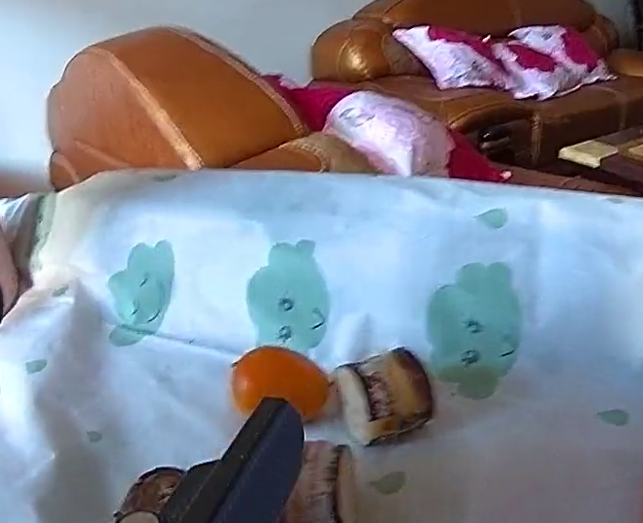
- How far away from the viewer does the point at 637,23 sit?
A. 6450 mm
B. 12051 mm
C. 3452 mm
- C
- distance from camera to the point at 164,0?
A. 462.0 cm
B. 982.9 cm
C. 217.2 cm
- C
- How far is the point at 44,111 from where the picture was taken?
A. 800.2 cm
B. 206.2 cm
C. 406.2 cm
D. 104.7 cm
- B
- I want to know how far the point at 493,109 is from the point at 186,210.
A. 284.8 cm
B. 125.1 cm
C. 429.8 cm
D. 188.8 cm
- D
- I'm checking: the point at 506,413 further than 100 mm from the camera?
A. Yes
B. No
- A
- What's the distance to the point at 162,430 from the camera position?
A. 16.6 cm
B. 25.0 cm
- B
